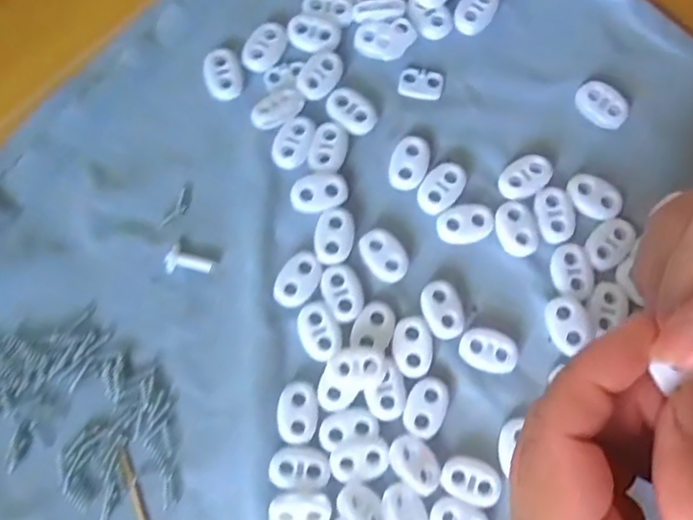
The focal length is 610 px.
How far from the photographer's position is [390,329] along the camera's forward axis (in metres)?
0.23

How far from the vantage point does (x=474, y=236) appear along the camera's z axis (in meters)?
0.24

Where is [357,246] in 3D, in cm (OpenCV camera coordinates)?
(0.4, -0.5, 24.1)

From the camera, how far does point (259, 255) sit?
0.796 feet

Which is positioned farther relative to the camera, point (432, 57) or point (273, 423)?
point (432, 57)

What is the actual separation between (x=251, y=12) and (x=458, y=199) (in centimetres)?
12.3

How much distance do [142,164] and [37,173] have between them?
4.3 cm

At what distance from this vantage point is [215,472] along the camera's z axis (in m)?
0.23

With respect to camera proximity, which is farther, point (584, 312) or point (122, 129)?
point (122, 129)

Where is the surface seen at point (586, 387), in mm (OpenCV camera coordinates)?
(62, 33, 156)

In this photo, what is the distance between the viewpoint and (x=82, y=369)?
235mm

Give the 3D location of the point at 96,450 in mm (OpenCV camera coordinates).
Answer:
(-95, 72, 230)

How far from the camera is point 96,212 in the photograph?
0.810ft

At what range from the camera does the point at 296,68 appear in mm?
258

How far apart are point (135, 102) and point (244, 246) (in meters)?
0.08

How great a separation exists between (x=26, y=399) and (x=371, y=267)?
14.3 centimetres

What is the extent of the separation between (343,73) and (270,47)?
0.03m

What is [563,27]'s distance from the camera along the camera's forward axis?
0.26 m

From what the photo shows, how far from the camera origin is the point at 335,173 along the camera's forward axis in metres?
0.24

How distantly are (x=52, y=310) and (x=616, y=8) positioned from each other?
0.871 ft

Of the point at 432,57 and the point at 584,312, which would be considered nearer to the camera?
the point at 584,312
